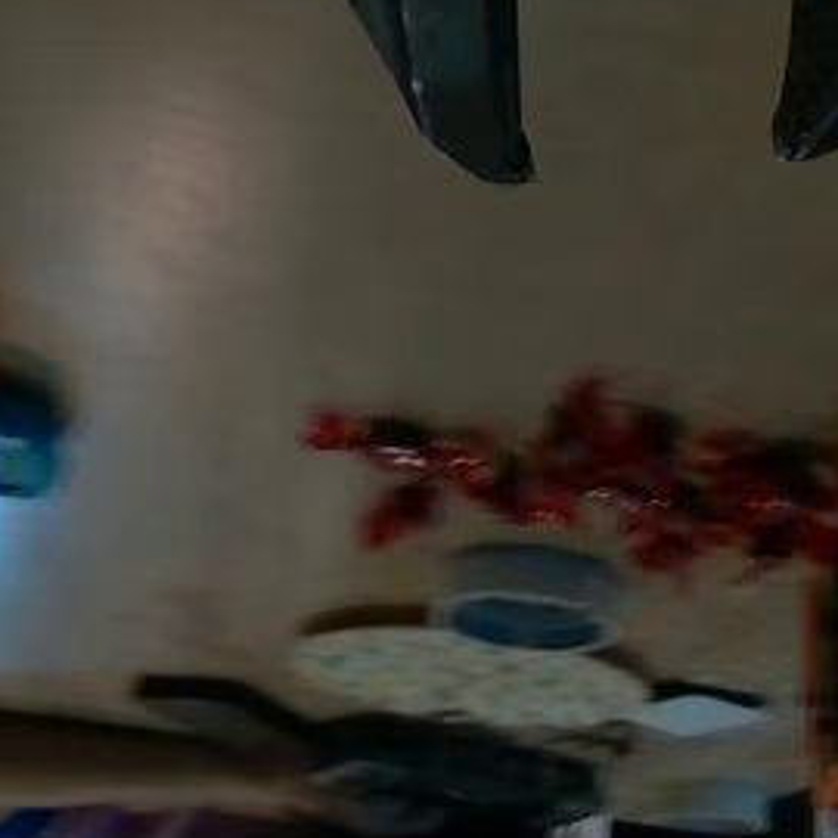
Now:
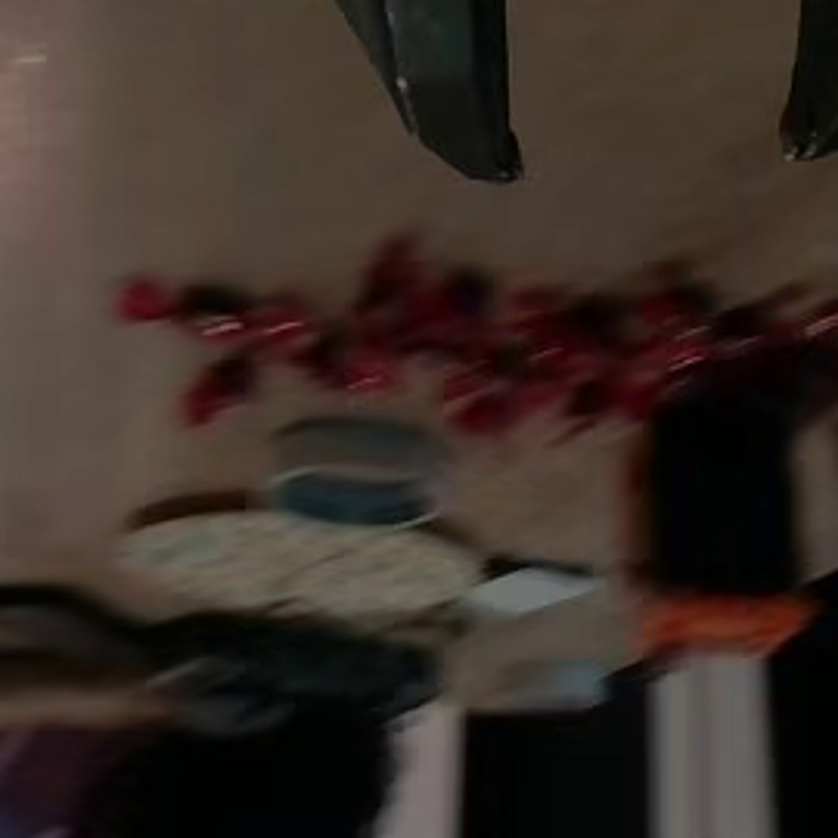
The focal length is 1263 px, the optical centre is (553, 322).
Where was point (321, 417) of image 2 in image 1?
[497, 543]
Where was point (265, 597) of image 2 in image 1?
[429, 706]
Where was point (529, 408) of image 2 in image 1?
[710, 546]
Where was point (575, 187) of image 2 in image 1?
[771, 338]
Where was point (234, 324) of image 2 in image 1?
[415, 458]
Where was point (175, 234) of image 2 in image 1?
[363, 369]
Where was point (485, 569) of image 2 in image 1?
[653, 692]
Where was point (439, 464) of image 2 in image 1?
[613, 594]
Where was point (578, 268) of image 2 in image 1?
[769, 414]
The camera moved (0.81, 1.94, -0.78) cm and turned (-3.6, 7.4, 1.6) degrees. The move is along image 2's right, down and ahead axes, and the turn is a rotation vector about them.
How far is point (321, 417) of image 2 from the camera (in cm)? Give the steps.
Match in image 1: (497, 543)
Lens distortion: small
Without the rotation = (497, 543) rotated by (3.6, -7.4, -1.6) degrees = (338, 468)
Disparity in y = 468 - 417 = 51 px
Pixels from centre = 468 - 322 = 146 px
Depth = (focal length * move down - pixels from centre * move ahead) / disparity = (1263 * 1.94 - 146 * (-0.78)) / 51 = (2450.22 - (-113.88)) / 51 = 2564.1 / 51 = 50.3 cm
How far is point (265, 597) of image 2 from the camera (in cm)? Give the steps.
Match in image 1: (429, 706)
Lens distortion: small
Without the rotation = (429, 706) rotated by (3.6, -7.4, -1.6) degrees = (275, 633)
Disparity in y = 633 - 597 = 36 px
Pixels from centre = 633 - 322 = 311 px
Depth = (focal length * move down - pixels from centre * move ahead) / disparity = (1263 * 1.94 - 311 * (-0.78)) / 36 = (2450.22 - (-242.58)) / 36 = 2692.8 / 36 = 74.8 cm
